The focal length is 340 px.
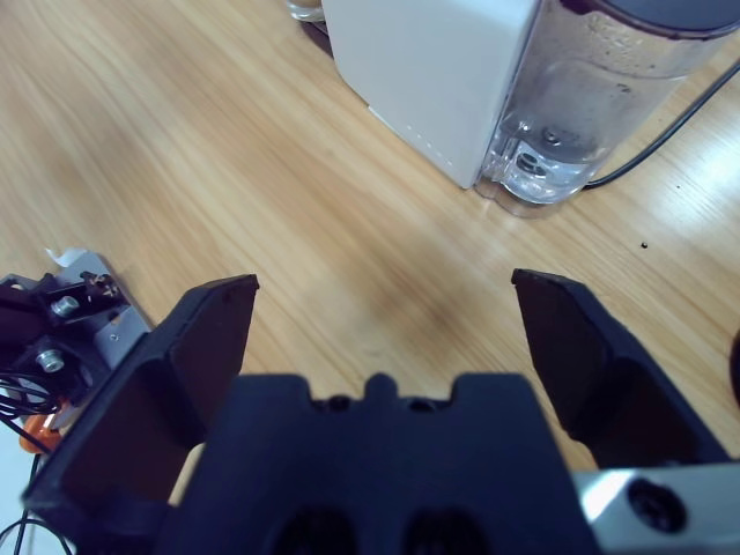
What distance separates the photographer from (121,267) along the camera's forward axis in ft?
0.980

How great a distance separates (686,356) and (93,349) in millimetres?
458

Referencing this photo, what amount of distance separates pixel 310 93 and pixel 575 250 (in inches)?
11.03

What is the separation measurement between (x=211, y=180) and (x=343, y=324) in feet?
0.603

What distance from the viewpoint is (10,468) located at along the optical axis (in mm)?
262

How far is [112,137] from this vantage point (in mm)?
334

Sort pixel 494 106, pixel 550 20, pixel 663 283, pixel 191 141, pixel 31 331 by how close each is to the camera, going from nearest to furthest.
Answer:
pixel 550 20 < pixel 494 106 < pixel 31 331 < pixel 663 283 < pixel 191 141

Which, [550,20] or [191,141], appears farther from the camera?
[191,141]

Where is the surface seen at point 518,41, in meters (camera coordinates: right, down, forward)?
(0.066, -0.120, 0.162)

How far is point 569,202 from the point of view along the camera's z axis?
0.287 meters

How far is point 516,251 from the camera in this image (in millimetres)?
280

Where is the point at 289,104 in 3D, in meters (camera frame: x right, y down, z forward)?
(-0.086, -0.181, 0.329)

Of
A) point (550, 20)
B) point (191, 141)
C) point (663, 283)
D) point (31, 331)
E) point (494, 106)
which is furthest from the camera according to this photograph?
point (191, 141)

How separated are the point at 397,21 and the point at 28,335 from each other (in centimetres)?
32.9

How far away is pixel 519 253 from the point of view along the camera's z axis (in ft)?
0.918

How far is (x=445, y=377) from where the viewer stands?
0.853 ft

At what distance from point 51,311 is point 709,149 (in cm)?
55.1

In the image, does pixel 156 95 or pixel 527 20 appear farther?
pixel 156 95

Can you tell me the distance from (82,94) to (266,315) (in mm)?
325

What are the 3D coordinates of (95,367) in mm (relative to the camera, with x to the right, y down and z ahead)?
(-221, 57, 265)

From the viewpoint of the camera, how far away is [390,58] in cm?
24.5

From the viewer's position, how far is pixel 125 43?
364 millimetres

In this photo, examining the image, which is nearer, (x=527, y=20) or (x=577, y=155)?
(x=527, y=20)
